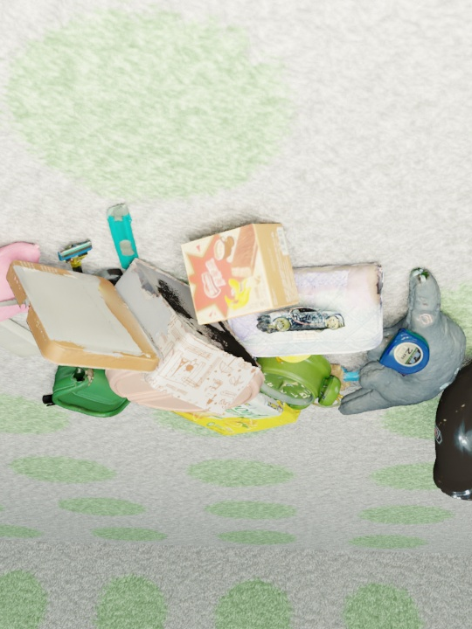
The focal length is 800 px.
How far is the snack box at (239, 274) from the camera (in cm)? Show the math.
Edges: (188, 281), (290, 260)
True size ≈ 11.6 cm
Size in the image = √((290 - 188)² + (281 - 260)²) = 104 px
Depth = focal length · true size / size in the image = 800 · 11.6 / 104 = 89.2 cm
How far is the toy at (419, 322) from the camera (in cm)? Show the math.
Edges: (426, 269), (347, 414)
True size ≈ 22.8 cm
Size in the image = √((426 - 347)² + (414 - 269)²) = 165 px
Depth = focal length · true size / size in the image = 800 · 22.8 / 165 = 110.5 cm
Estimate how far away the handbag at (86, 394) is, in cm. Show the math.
Edges: (53, 383), (129, 402)
True size ≈ 12.9 cm
Size in the image = √((129 - 53)² + (402 - 383)²) = 78 px
Depth = focal length · true size / size in the image = 800 · 12.9 / 78 = 132.3 cm
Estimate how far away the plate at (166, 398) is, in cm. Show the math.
Edges: (105, 371), (252, 397)
True size ≈ 21.5 cm
Size in the image = √((252 - 105)² + (397 - 371)²) = 149 px
Depth = focal length · true size / size in the image = 800 · 21.5 / 149 = 115.4 cm
